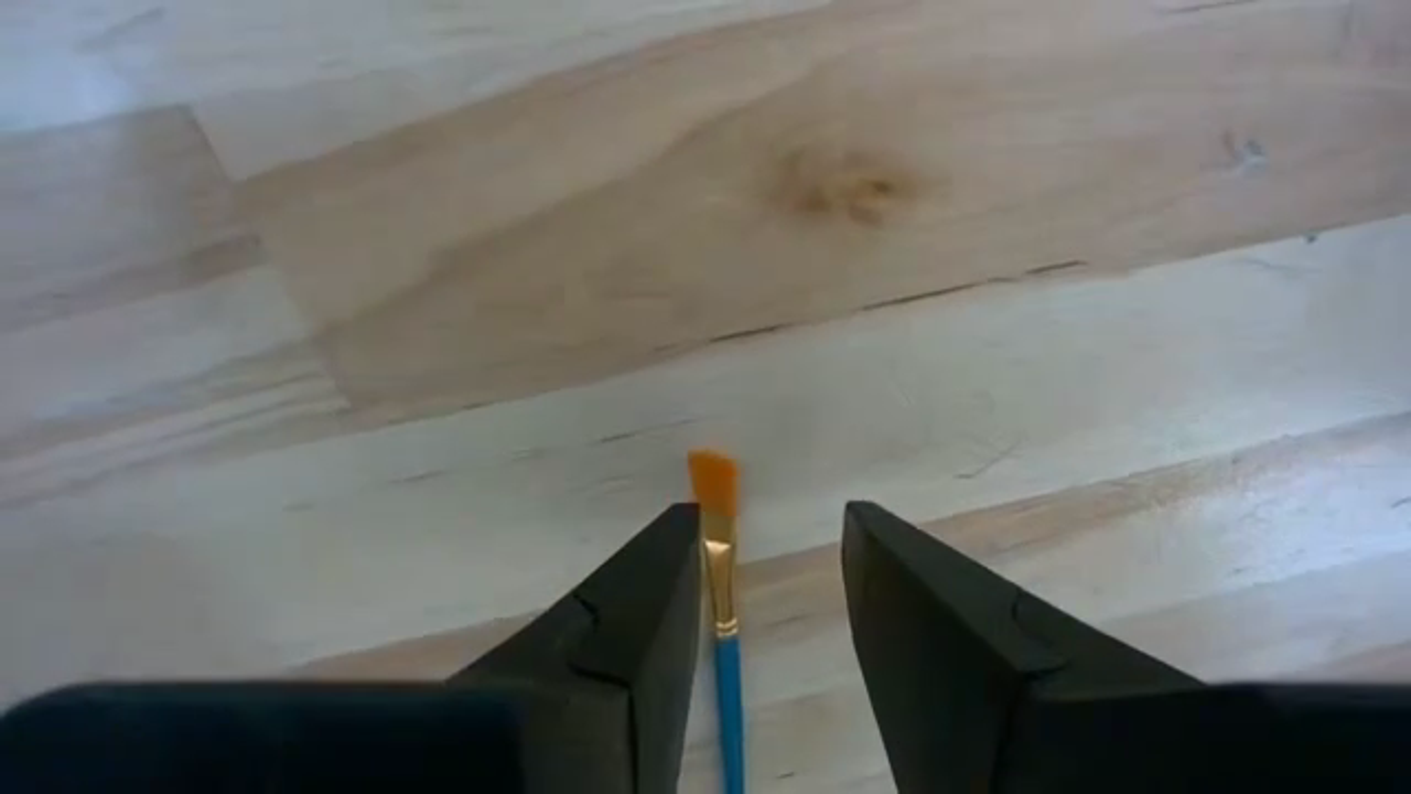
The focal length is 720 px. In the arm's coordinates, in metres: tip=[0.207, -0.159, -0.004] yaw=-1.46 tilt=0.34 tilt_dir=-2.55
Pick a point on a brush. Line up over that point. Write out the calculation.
Brush: pixel (713, 466)
Going straight down, the gripper lands at: (763, 483)
Offset right in the image ≈ -0.009 m
Offset up in the image ≈ 0.005 m
Image right, in the arm's axes = (cos(yaw), sin(yaw)) = (cos(-1.46), sin(-1.46)) = (0.111, -0.994)
Image up, in the arm's axes = (-sin(yaw), cos(yaw)) = (0.994, 0.111)
Move = offset right × image right + offset up × image up = -0.009 × (0.111, -0.994) + 0.005 × (0.994, 0.111) = (0.004, 0.010) m
Target = tip + move = (0.207, -0.159) + (0.004, 0.010) = (0.211, -0.149) m
Length of the move = √(0.004² + 0.010²) = 0.011 m
Lined up already (within 0.02 m)? 0.011 < 0.02, so yes
